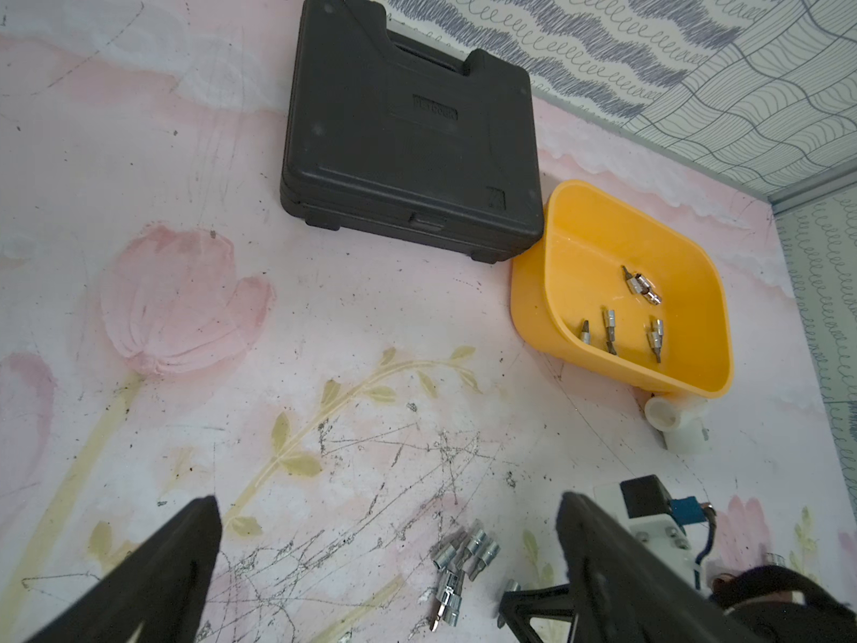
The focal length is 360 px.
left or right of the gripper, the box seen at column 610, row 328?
To reach the box seen at column 610, row 328, the hand has to go right.
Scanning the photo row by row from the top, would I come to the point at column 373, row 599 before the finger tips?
No.
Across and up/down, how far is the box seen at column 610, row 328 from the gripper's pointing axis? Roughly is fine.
The alignment correction needed for the box seen at column 610, row 328 in the tool frame is 25 centimetres right and 11 centimetres down.
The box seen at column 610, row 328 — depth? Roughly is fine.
The box seen at column 610, row 328 appears at a camera distance of 40 centimetres.
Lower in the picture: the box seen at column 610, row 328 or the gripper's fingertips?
The gripper's fingertips are lower in the picture.
